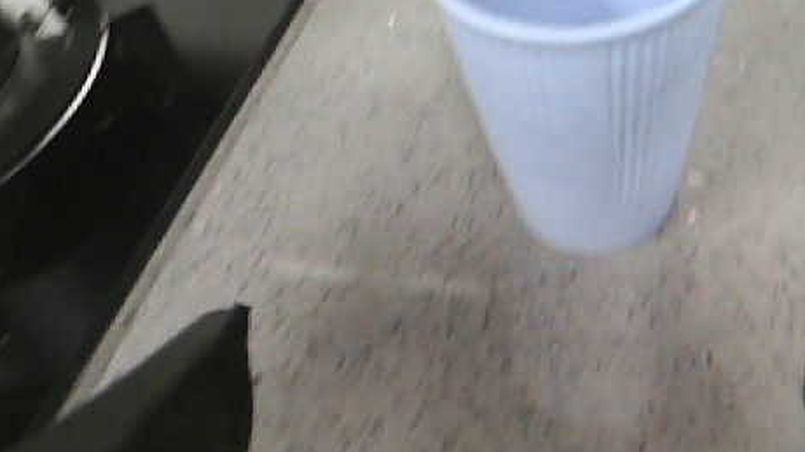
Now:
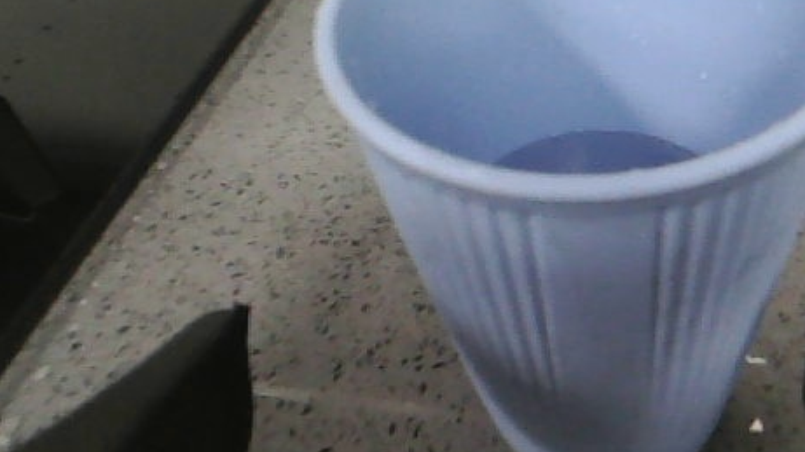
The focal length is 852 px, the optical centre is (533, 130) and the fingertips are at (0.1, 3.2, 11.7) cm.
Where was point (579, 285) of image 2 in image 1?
[568, 97]
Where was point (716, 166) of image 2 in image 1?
[638, 24]
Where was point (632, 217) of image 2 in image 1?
[594, 54]
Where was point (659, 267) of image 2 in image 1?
[611, 85]
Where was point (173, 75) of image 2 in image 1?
out of view
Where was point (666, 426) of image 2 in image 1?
[626, 201]
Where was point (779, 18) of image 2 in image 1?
out of view
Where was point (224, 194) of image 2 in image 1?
[323, 77]
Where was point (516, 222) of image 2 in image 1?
[534, 60]
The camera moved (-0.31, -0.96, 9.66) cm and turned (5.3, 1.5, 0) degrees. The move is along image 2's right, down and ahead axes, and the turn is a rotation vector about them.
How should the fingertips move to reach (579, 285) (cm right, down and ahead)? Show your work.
Match in image 1: (568, 97)
Lens distortion: small
Without the rotation = (568, 97) rotated by (-5.3, -1.5, 0) degrees = (546, 176)
Disparity in y = 176 - 285 = -109 px
Pixels from centre = 176 - 130 = 46 px
Depth = (focal length · move down - pixels from centre · move ahead) / disparity = (852 · (-0.96) - 46 · 9.66) / (-109) = (-817.92 - 444.36) / (-109) = -1262.28 / (-109) = 11.6 cm
Right of the camera = (x - centre x) · depth / focal length = (579 - 533) · 11.6 / 852 = 0.6 cm
Down from the camera = (y - centre y) · depth / focal length = (285 - 130) · 11.6 / 852 = 2.1 cm
From the fingertips = (right, down, depth) - fingertips = (0.6, 2.1, 11.6) - (0.1, 3.2, 11.7) = (0.5, -1.1, -0.1) cm
Between the fingers? maybe
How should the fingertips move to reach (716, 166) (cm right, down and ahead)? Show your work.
Match in image 1: (638, 24)
Lens distortion: small
Without the rotation = (638, 24) rotated by (-5.3, -1.5, 0) degrees = (615, 104)
Disparity in x = 615 - 716 = -101 px
Pixels from centre = 615 - 533 = 82 px
Depth = (focal length · move right - pixels from centre · move ahead) / disparity = (852 · (-0.31) - 82 · 9.66) / (-101) = (-264.12 - 792.12) / (-101) = -1056.24 / (-101) = 10.5 cm
Right of the camera = (x - centre x) · depth / focal length = (716 - 533) · 10.5 / 852 = 2.3 cm
Down from the camera = (y - centre y) · depth / focal length = (166 - 130) · 10.5 / 852 = 0.4 cm
From the fingertips = (right, down, depth) - fingertips = (2.3, 0.4, 10.5) - (0.1, 3.2, 11.7) = (2.2, -2.8, -1.2) cm
Between the fingers? no
